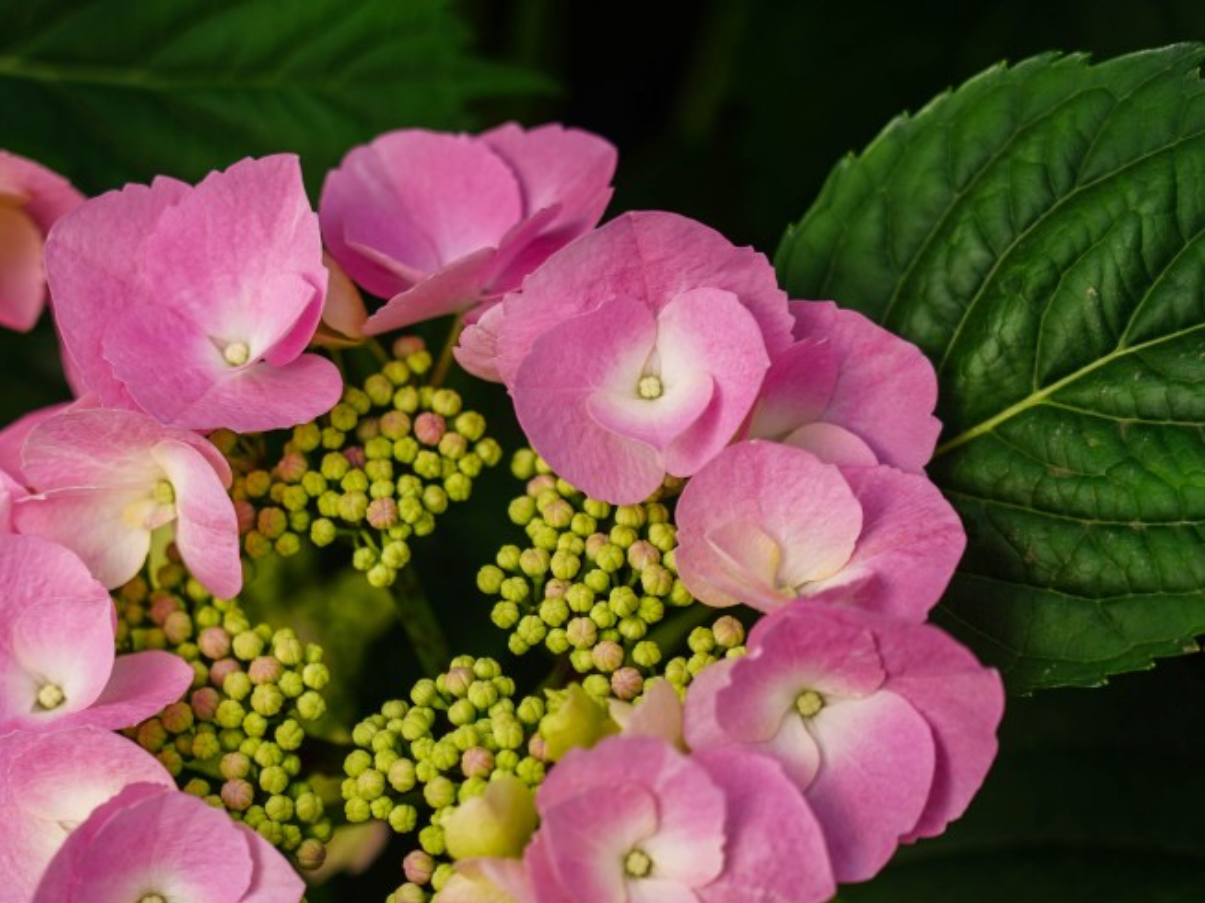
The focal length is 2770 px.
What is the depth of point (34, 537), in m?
0.31
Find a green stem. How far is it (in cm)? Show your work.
Location: (421, 621)
Opposite edges: (400, 572), (441, 671)
Apparent size = sqrt((441 - 400)^2 + (671 - 572)^2) = 107 px
True size: about 1.3 cm
Depth = focal length * true size / apparent size = 2770 * 1.3 / 107 = 33.7 cm
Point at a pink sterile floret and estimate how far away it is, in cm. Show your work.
Location: (634, 352)
Opposite edges: (516, 411), (774, 279)
Apparent size = sqrt((774 - 516)^2 + (411 - 279)^2) = 290 px
True size: about 3.2 cm
Depth = focal length * true size / apparent size = 2770 * 3.2 / 290 = 30.6 cm
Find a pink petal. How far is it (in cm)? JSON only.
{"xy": [8, 815], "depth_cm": 30.0}
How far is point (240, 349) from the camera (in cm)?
31.8
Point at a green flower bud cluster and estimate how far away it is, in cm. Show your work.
Location: (234, 710)
Opposite edges: (161, 570), (319, 865)
Apparent size = sqrt((319 - 161)^2 + (865 - 570)^2) = 335 px
True size: about 3.8 cm
Depth = focal length * true size / apparent size = 2770 * 3.8 / 335 = 31.4 cm
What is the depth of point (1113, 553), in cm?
31.9
